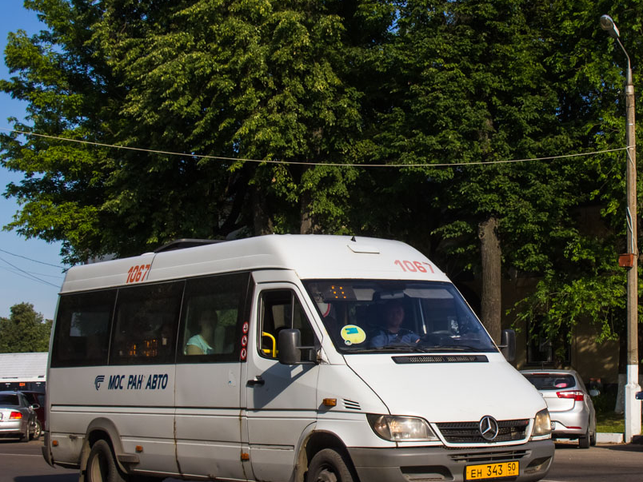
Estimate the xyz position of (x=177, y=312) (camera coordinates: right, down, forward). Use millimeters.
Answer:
(-1634, 821, 11679)

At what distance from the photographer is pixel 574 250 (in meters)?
28.9

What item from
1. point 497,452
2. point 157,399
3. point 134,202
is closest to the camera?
point 497,452

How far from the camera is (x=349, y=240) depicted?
10.7 meters

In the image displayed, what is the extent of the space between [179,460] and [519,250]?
20154 mm

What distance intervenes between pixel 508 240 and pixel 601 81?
17.7 feet

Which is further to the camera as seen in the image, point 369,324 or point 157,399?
point 157,399

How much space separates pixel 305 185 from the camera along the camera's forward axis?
1209 inches

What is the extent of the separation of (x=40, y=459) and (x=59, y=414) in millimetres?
8447

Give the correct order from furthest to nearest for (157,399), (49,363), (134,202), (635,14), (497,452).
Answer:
(134,202)
(635,14)
(49,363)
(157,399)
(497,452)

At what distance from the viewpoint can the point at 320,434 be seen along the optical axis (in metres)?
9.15

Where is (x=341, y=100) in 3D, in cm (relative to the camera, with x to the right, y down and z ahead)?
(59, -423, 3068)

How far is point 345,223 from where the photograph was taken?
31.4 meters

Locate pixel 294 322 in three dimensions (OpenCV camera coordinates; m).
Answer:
(-0.26, 0.78, 9.79)

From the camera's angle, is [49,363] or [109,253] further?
[109,253]

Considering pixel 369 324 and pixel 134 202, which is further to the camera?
pixel 134 202

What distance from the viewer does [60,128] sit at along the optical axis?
3776cm

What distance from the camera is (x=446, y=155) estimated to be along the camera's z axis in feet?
96.5

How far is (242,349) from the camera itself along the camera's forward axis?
1038 cm

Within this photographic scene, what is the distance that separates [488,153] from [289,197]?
6182 millimetres

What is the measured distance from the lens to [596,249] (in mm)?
28877

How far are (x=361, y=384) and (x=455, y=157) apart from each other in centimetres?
2104

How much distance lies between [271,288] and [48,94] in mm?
29112
